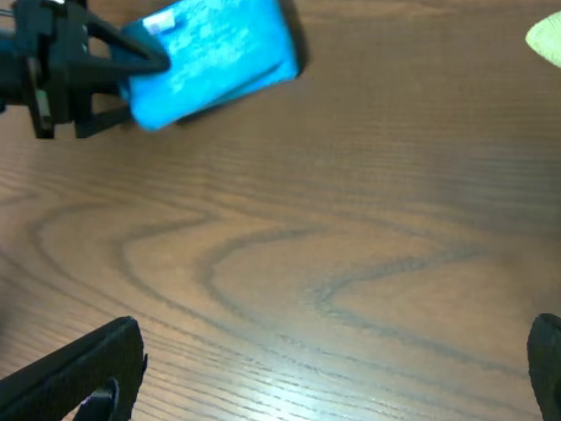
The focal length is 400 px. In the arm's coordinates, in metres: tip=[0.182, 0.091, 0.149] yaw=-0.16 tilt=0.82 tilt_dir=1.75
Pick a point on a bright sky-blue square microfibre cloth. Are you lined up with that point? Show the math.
Bright sky-blue square microfibre cloth: pixel (225, 43)
Going straight down, the gripper lands at: (420, 342)
Offset right in the picture ~ -0.136 m
Offset up in the picture ~ 0.228 m
Picture right, in the arm's axes = (cos(yaw), sin(yaw)) = (cos(-0.16), sin(-0.16)) = (0.987, -0.159)
Picture up, in the arm's axes = (-sin(yaw), cos(yaw)) = (0.159, 0.987)
Move = offset right * picture right + offset up * picture up = -0.136 * (0.987, -0.159) + 0.228 * (0.159, 0.987) = (-0.098, 0.247) m
New position = tip + move = (0.182, 0.091) + (-0.098, 0.247) = (0.084, 0.338) m
Distance to move = sqrt((-0.098)**2 + 0.247**2) = 0.266 m
Lined up (within 0.02 m)? 0.266 >= 0.02, so no
